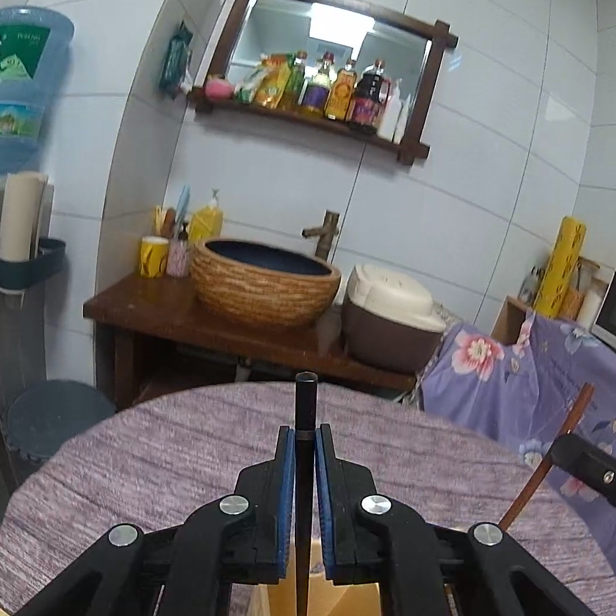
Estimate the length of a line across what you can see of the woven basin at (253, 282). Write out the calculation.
Real span: about 34.1 cm
Edges: (190, 267), (331, 303)
Span in pixels = sqrt((331 - 190)^2 + (303 - 267)^2) = 146 px
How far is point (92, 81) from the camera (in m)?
0.548
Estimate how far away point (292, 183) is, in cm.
105.0
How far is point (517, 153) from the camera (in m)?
1.000
